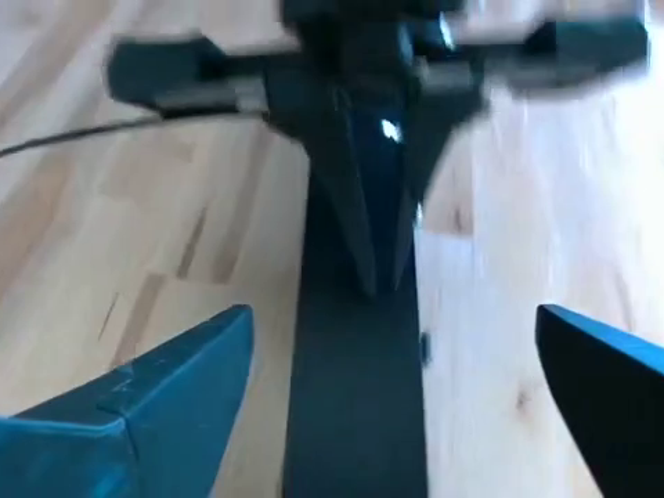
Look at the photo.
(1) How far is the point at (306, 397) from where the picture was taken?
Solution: 19.9 centimeters
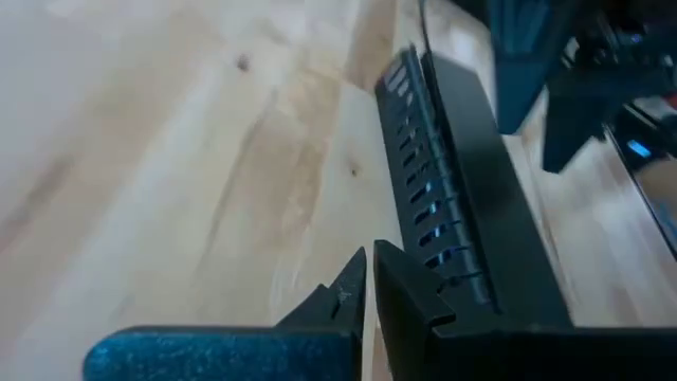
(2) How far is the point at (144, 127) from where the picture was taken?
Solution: 17.3 centimeters
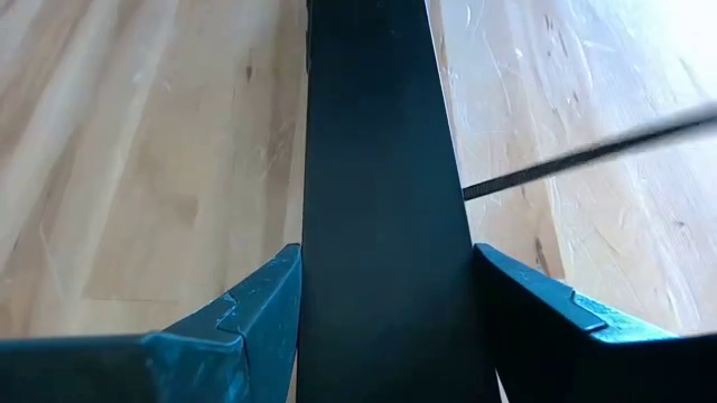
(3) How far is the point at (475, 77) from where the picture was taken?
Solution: 21.3 centimeters
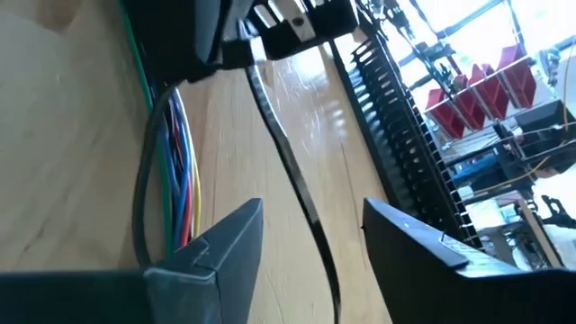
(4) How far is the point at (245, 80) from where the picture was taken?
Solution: 21.5 centimeters
